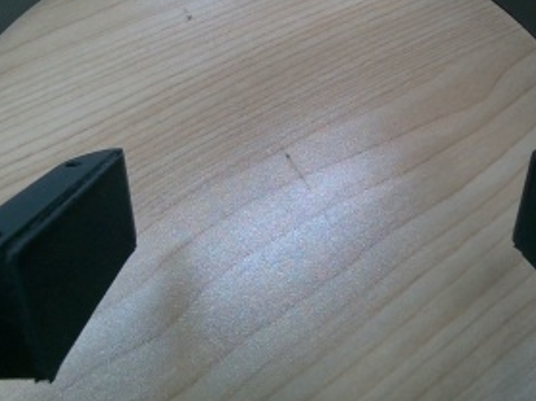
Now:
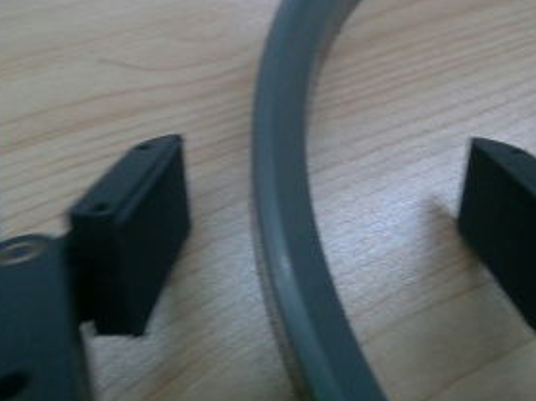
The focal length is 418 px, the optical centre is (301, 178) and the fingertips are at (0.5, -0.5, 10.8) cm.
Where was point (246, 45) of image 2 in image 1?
out of view
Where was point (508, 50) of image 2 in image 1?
[126, 67]
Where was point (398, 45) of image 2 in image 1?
[23, 76]
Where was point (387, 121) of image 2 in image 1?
out of view
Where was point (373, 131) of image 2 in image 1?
out of view
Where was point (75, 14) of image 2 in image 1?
out of view
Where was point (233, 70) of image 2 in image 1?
out of view
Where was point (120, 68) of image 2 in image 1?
out of view
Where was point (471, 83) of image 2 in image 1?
[84, 103]
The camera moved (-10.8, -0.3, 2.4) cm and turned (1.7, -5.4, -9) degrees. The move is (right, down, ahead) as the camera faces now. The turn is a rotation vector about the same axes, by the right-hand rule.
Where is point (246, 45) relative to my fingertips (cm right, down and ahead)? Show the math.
In image 1: out of view, so can't triangulate
Estimated depth ~ 12.9 cm
Right of the camera = (x - centre x) * depth / focal length = (246 - 301) * 12.9 / 418 = -1.7 cm
Down from the camera = (y - centre y) * depth / focal length = (45 - 178) * 12.9 / 418 = -4.1 cm
From the fingertips = (right, down, depth) - fingertips = (-1.7, -4.1, 12.9) - (0.5, -0.5, 10.8) = (-2.2, -3.6, 2.1) cm
Is that point where the fingertips would close? no
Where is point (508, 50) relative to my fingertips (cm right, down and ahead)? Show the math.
In image 1: (126, 67)
Lens distortion: small
Without the rotation = (126, 67) rotated by (-1.7, 5.4, 9) degrees = (189, 62)
Shift in x = 189 - 508 = -319 px
Pixels from centre = 189 - 301 = -112 px
Depth = (focal length * move right - pixels from centre * move ahead) / shift = (418 * (-10.8) - (-112) * 2.4) / (-319) = (-4514.4 - (-268.8)) / (-319) = -4245.6 / (-319) = 13.3 cm
Right of the camera = (x - centre x) * depth / focal length = (508 - 301) * 13.3 / 418 = 6.6 cm
Down from the camera = (y - centre y) * depth / focal length = (50 - 178) * 13.3 / 418 = -4.1 cm
From the fingertips = (right, down, depth) - fingertips = (6.6, -4.1, 13.3) - (0.5, -0.5, 10.8) = (6.1, -3.6, 2.5) cm
Is that point where the fingertips would close? no
